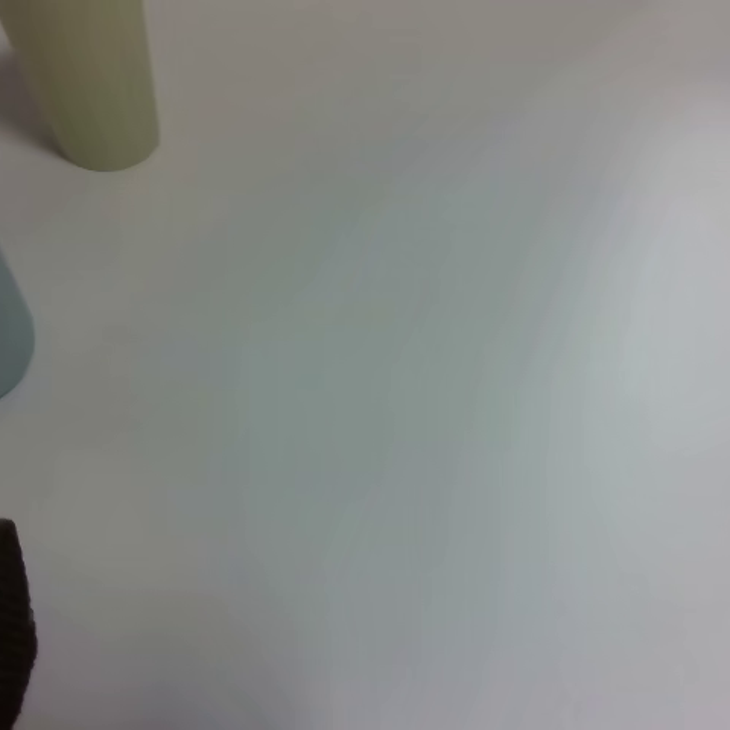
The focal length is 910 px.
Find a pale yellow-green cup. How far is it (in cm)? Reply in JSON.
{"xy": [82, 49], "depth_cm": 37.0}
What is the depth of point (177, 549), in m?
0.33
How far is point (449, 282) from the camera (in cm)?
41.2
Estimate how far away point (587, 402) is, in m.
0.38
